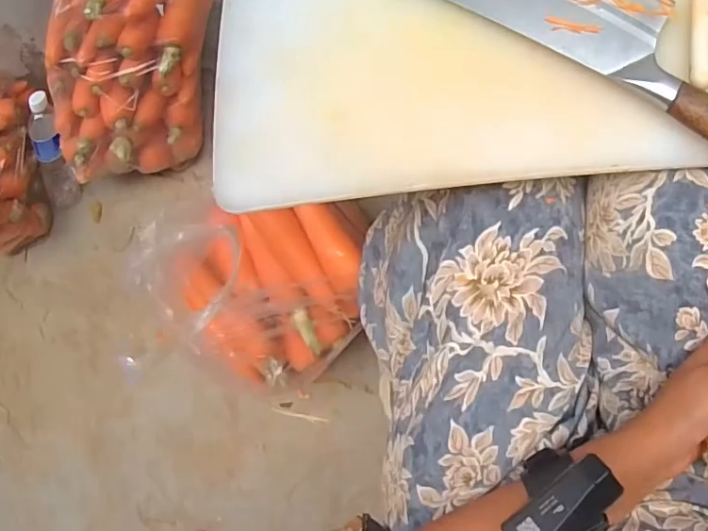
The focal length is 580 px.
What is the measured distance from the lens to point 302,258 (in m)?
0.692

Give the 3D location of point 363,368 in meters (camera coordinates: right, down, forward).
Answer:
(0.011, 0.146, 0.834)

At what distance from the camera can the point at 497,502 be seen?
0.365 m

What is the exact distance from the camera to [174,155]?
2.794 feet

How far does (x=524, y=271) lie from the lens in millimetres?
406

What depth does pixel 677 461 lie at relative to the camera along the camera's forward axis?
1.015ft

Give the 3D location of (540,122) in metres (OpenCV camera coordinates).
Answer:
(0.123, -0.099, 0.372)

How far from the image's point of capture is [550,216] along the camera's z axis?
414 mm

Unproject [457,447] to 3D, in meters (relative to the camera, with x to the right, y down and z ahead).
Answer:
(0.068, 0.127, 0.389)

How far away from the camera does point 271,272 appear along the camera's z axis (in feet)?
2.329

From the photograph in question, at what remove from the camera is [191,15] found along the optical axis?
74.9 centimetres

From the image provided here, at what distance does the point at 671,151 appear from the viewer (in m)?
0.358
